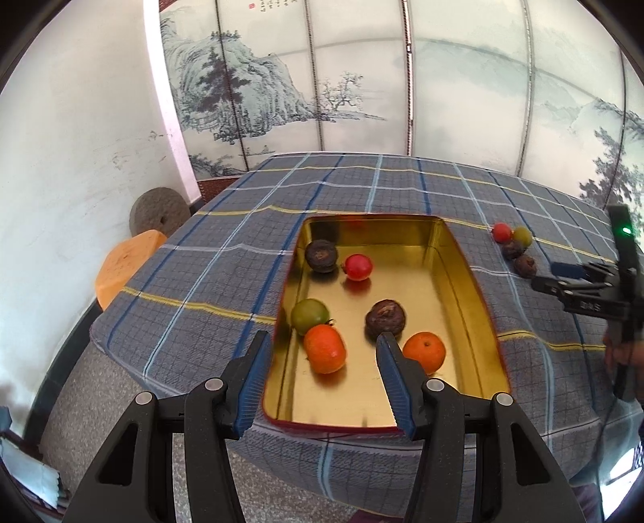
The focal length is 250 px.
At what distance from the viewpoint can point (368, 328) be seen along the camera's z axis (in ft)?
0.721

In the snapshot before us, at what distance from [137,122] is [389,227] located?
171.1 cm

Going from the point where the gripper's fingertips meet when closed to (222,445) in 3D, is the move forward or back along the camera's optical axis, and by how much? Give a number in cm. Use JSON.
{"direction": "back", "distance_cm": 7.9}

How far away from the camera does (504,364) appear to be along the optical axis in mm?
139

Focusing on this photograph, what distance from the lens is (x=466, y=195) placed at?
0.429 m

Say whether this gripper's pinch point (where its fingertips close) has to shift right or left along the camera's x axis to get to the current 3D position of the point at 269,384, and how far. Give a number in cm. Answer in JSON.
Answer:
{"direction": "left", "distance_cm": 3.8}

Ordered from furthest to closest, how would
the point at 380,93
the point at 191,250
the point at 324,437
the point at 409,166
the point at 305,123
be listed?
the point at 305,123
the point at 380,93
the point at 409,166
the point at 191,250
the point at 324,437

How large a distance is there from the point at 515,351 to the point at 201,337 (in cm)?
32.8

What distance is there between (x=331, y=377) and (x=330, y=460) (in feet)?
0.243

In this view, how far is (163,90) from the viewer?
1046 mm

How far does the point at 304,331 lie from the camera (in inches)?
8.40

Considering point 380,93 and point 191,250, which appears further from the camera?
point 380,93

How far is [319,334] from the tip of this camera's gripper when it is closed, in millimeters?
62

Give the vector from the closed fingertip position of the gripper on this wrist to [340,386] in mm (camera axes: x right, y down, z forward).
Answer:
(15, 63, 64)

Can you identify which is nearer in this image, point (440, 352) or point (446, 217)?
point (440, 352)

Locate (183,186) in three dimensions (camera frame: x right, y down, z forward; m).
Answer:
(-1.040, -0.641, 1.555)

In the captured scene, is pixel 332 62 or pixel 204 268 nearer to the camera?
pixel 204 268

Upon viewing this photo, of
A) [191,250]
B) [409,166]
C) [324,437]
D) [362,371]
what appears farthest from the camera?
[409,166]

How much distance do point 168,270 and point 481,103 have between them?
109.8 cm

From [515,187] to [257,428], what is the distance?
2.335 feet

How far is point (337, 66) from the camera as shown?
81.9 centimetres

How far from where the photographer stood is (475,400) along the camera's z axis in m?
0.068

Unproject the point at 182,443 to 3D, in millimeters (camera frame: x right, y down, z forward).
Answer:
(-510, 621, 624)

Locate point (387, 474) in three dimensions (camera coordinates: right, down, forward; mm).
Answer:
(48, 151, 134)

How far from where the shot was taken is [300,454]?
0.154 metres

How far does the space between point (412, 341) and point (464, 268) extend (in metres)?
0.097

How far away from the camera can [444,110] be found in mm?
711
